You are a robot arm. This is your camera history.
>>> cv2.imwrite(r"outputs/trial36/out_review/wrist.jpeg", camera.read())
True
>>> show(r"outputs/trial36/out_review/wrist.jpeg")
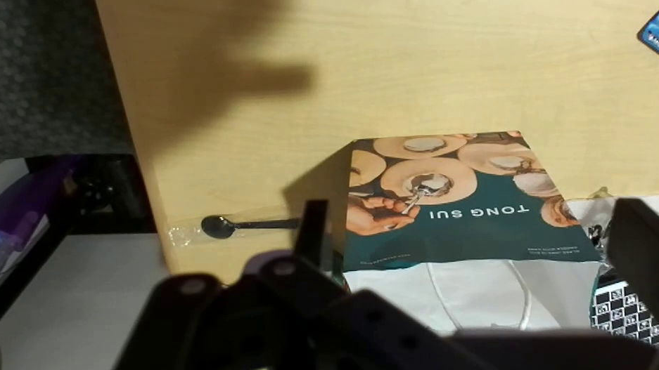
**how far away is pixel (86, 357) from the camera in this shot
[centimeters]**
Approximately 116 centimetres.

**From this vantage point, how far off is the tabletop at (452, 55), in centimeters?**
58 centimetres, roughly.

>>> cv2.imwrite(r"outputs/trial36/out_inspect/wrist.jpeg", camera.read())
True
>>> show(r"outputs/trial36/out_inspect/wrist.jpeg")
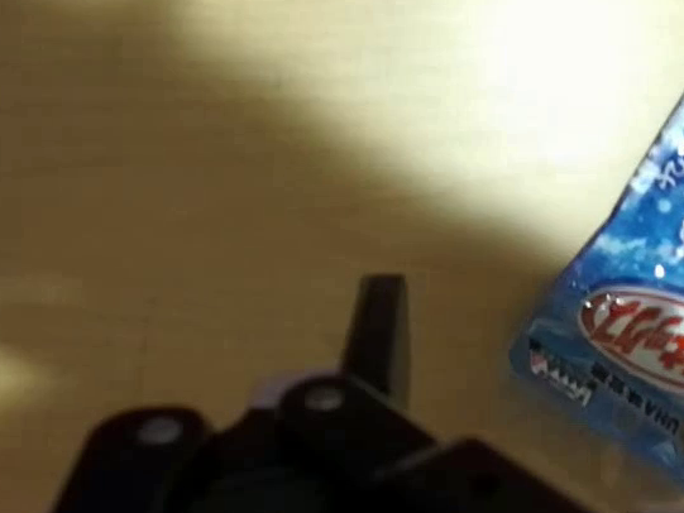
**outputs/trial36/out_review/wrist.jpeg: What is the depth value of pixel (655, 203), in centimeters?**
It's 67 centimetres away.

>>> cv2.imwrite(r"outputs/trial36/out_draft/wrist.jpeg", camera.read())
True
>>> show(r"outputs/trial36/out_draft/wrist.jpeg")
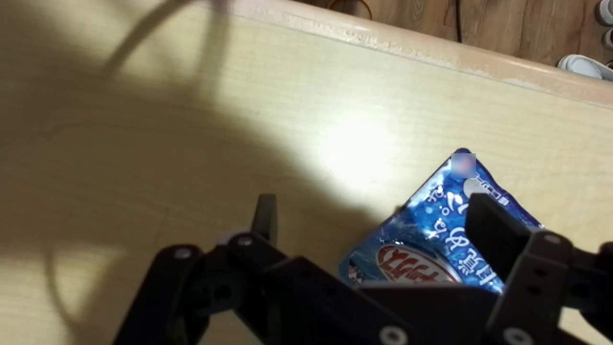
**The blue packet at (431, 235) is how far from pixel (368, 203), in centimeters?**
I get 5 centimetres.

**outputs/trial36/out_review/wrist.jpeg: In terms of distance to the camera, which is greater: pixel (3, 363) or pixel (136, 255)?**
Pixel (136, 255) is the more distant one.

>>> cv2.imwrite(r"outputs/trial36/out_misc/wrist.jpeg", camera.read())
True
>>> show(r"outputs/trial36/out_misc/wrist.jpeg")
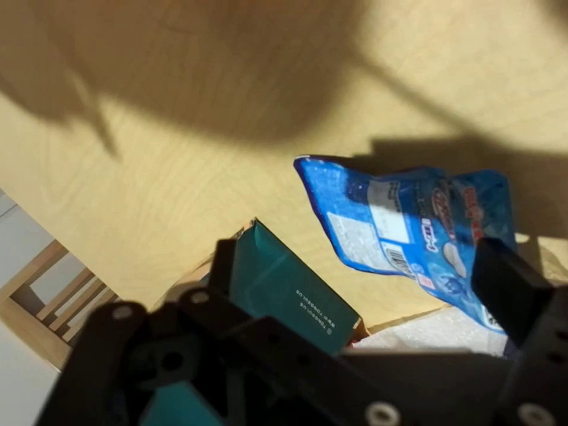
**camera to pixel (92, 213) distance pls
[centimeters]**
Estimated at 50 centimetres.

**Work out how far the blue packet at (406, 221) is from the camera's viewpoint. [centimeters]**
Its depth is about 21 centimetres.

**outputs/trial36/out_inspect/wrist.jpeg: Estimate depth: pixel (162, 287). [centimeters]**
31 centimetres.

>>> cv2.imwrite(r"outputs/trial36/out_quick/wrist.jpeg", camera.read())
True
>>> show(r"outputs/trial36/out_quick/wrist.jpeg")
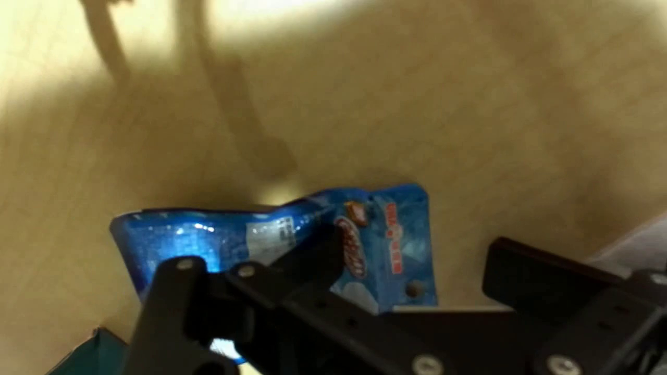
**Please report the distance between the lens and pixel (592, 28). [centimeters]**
Around 10 centimetres.

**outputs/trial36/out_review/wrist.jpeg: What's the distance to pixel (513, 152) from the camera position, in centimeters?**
Approximately 58 centimetres.

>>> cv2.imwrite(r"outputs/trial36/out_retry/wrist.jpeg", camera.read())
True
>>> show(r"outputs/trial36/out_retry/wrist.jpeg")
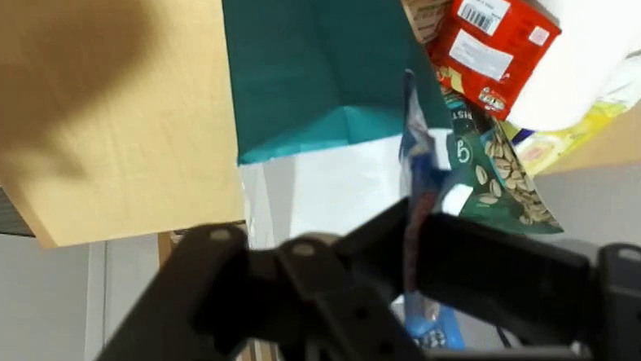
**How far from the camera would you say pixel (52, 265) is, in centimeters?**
The depth is 179 centimetres.

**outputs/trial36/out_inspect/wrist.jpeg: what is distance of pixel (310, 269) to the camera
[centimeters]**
The depth is 31 centimetres.

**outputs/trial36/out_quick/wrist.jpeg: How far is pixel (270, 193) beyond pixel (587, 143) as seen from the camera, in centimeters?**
It's 3 centimetres deeper.

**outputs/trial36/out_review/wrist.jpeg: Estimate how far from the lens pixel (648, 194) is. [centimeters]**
Looks like 66 centimetres.

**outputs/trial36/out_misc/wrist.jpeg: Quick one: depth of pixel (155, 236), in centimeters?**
About 45 centimetres from the camera.

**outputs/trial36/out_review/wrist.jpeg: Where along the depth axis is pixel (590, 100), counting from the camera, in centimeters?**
Depth: 60 centimetres.

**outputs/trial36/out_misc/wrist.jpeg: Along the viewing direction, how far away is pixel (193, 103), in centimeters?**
It's about 27 centimetres away.

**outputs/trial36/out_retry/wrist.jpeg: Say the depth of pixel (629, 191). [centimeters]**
I'd estimate 104 centimetres.

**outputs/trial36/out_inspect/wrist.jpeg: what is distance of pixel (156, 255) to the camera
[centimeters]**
Maybe 31 centimetres.

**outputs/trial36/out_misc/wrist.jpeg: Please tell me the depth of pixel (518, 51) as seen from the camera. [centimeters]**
I'd say 15 centimetres.

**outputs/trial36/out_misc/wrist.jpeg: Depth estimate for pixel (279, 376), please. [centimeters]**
It's about 8 centimetres away.

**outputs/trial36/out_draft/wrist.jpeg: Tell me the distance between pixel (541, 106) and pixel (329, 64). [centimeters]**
Roughly 15 centimetres.

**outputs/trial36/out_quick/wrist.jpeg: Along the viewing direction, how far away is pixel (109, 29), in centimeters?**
Looks like 14 centimetres.

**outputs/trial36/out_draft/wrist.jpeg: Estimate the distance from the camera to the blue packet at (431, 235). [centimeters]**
Roughly 24 centimetres.

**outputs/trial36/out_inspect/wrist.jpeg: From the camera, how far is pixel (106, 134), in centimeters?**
About 31 centimetres.

